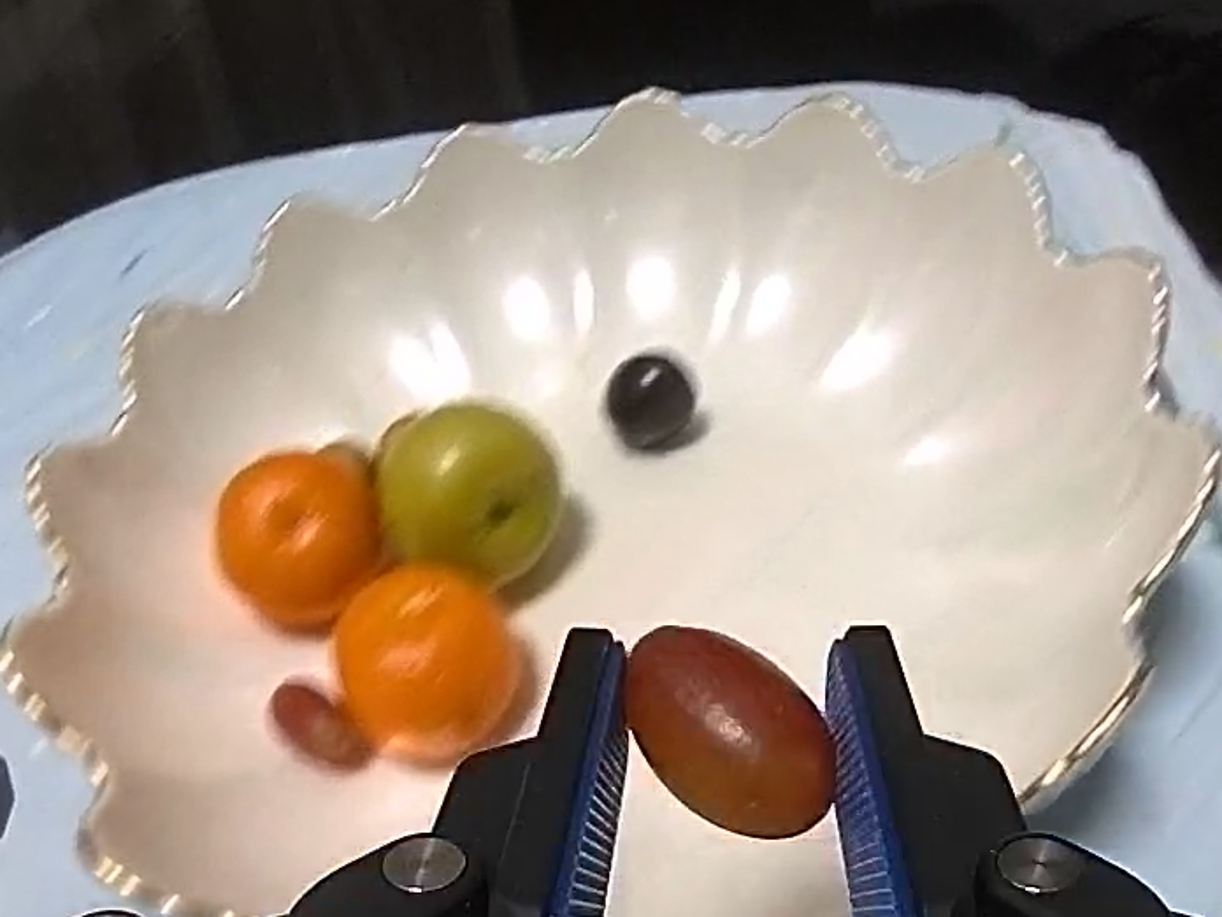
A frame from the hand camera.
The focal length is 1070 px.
[request] Suppose the frame were flipped horizontally; would the reddish-brown oval fruit @ (713,714) then be rightward of the green apple?
[reply] no
[request] Sweeping the green apple farther from the reddish-brown oval fruit @ (713,714): fingers go on which side of the green apple, left or right, in the camera view?
[reply] right
